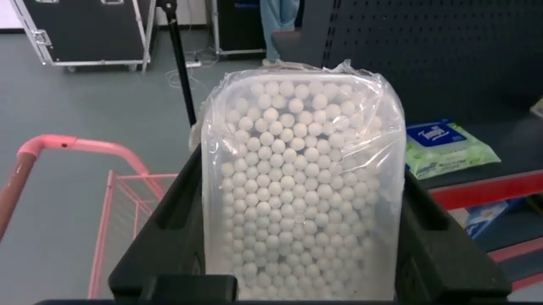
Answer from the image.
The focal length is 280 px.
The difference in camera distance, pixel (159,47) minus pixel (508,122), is 2.02 m.
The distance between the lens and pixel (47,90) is 2.08 m.
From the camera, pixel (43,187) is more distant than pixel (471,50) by 0.82 m.
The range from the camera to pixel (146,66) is 2.41 m.
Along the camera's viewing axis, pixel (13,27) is 2.49 m out.
